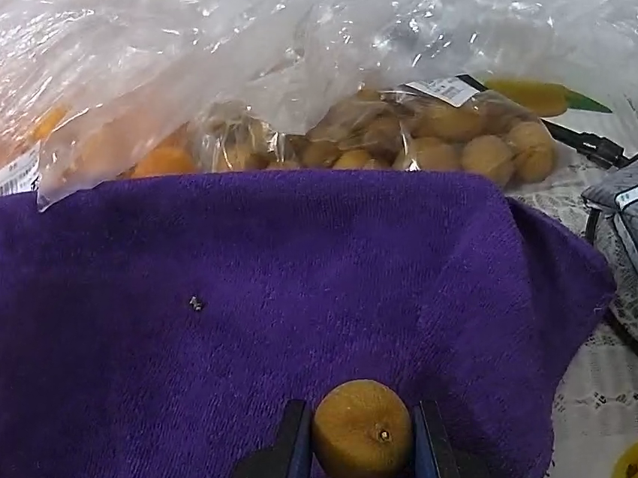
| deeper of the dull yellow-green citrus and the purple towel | The purple towel. |
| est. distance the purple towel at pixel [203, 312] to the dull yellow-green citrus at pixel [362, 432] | 0.091 m. |
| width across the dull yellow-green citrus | 0.026 m. |
